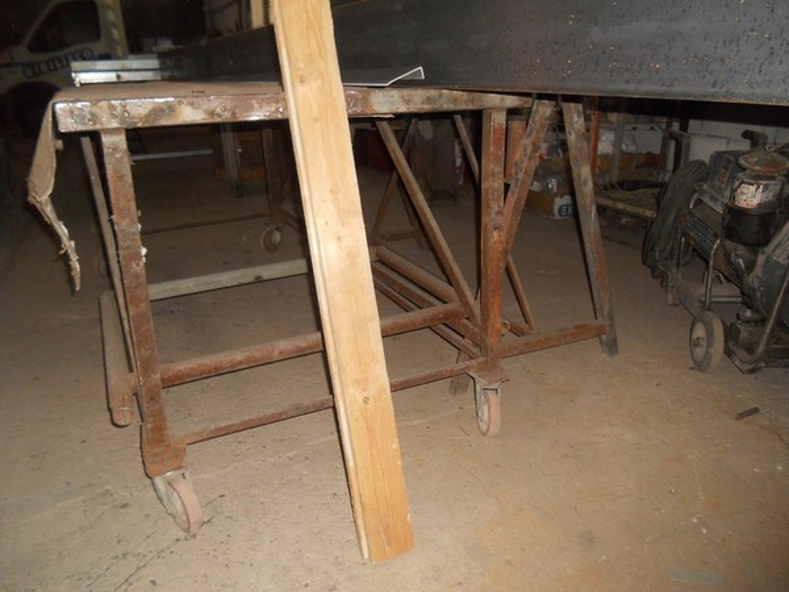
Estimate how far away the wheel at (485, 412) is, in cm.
173.1
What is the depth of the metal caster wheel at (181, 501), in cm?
140.0
